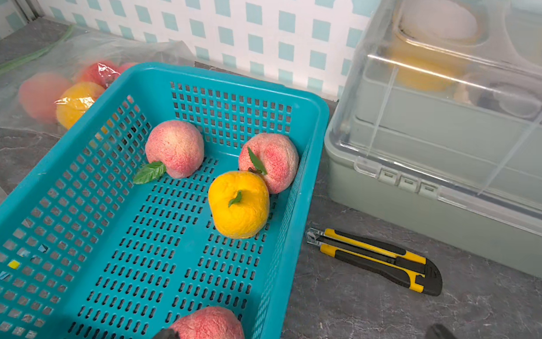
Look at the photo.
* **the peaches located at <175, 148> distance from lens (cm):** 38.4
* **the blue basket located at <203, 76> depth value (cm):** 40.0
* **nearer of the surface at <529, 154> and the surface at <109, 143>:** surface at <529, 154>
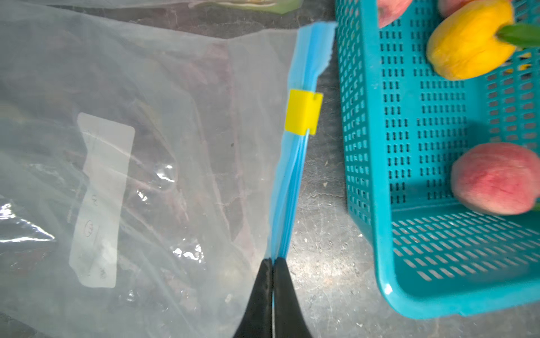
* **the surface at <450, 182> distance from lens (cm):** 23.8
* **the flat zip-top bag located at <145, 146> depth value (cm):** 20.5
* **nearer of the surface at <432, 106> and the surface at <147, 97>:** surface at <147, 97>
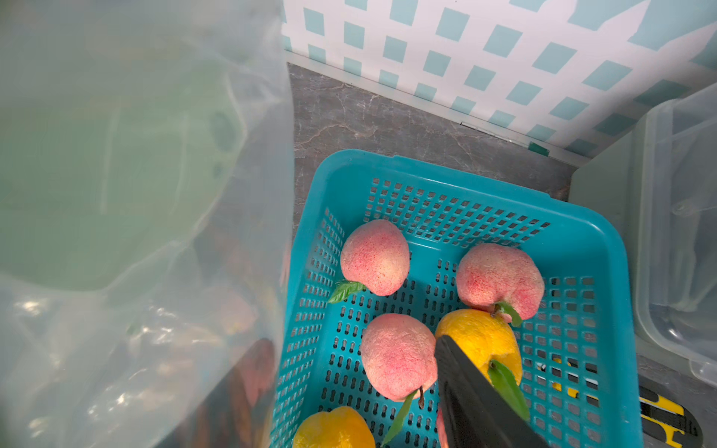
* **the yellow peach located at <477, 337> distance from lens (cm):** 22.3
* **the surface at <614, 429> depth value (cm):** 17.7
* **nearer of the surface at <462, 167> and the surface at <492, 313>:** surface at <492, 313>
